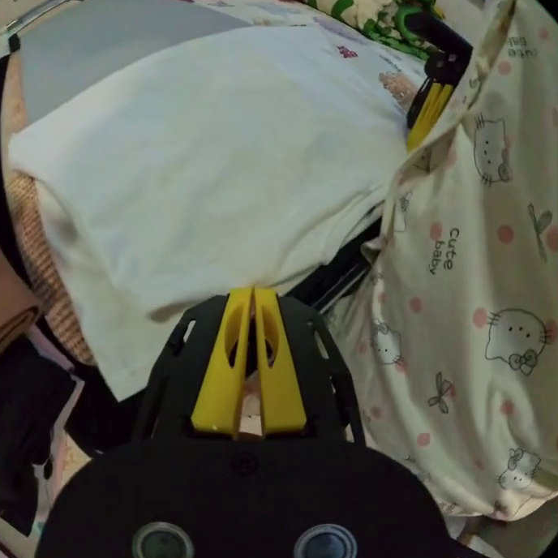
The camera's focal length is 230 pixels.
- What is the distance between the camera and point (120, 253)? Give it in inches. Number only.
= 8.5
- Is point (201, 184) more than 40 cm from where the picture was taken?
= no
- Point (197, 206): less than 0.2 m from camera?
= no
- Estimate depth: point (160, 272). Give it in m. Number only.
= 0.225
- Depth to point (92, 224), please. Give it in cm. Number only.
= 21.1
